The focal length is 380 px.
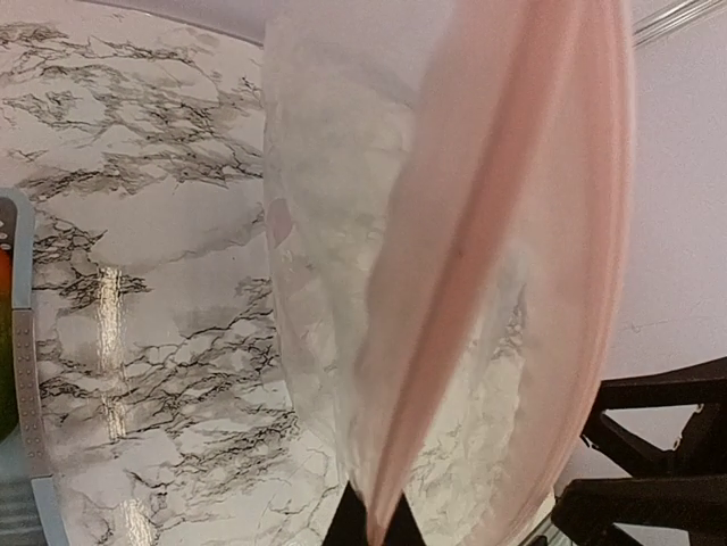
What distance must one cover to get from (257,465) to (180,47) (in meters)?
0.418

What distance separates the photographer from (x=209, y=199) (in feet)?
1.014

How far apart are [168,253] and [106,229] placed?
0.179ft

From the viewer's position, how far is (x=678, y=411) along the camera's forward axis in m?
0.432

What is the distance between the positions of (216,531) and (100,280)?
0.657 ft

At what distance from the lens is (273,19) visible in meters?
0.401

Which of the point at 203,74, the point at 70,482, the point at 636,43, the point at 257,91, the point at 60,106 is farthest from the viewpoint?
the point at 636,43

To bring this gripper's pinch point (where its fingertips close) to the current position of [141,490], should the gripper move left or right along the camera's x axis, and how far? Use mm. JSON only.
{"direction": "left", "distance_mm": 157}

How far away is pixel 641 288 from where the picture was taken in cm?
49.2

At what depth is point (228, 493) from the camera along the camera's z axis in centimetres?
24.1

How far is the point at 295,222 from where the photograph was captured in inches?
13.76

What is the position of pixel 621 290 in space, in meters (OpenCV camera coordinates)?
(0.396, 0.016, 0.517)

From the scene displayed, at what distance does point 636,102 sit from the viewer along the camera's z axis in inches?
19.13

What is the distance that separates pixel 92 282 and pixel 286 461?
0.664 feet

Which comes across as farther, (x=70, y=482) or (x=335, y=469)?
(x=335, y=469)

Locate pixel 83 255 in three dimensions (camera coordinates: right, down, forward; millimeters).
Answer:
(-208, -18, 224)

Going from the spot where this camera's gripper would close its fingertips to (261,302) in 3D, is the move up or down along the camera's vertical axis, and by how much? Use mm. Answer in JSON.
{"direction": "up", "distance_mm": 35}

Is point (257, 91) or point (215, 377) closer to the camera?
point (215, 377)

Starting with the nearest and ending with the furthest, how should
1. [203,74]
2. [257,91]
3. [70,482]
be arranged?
[70,482] → [203,74] → [257,91]

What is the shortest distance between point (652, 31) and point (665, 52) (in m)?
0.043

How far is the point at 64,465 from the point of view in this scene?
173mm

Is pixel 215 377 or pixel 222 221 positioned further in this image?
pixel 222 221

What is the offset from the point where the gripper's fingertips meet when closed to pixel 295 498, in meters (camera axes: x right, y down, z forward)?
(-0.062, 0.123, 0.180)

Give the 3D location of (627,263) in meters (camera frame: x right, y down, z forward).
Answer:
(0.404, -0.027, 0.511)

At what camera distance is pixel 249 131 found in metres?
0.359

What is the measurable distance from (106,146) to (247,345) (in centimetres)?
20.8

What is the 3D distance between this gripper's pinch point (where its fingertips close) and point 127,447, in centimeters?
20.9
